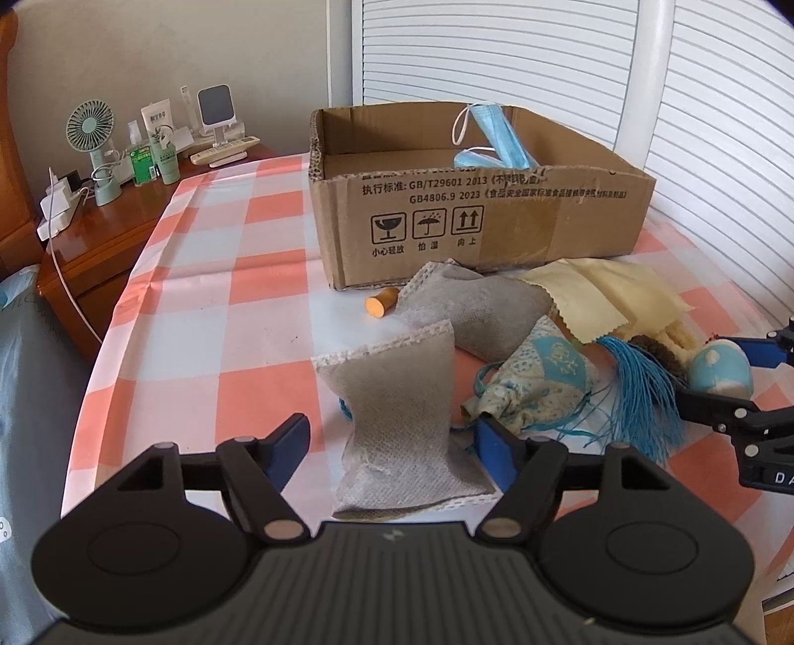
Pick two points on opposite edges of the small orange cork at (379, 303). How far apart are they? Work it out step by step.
True size ~ 2.1 cm
Opposite edges: (366, 311), (399, 294)
Size in the image = sqrt((399 - 366)**2 + (311 - 294)**2) = 37 px
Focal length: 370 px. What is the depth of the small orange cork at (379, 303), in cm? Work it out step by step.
Depth = focal length * true size / size in the image = 370 * 2.1 / 37 = 21.0 cm
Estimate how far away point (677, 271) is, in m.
0.250
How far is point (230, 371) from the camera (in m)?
0.183
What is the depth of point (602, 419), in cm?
15.8
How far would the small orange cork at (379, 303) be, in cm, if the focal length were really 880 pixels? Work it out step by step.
Depth = focal length * true size / size in the image = 880 * 2.1 / 37 = 49.9 cm
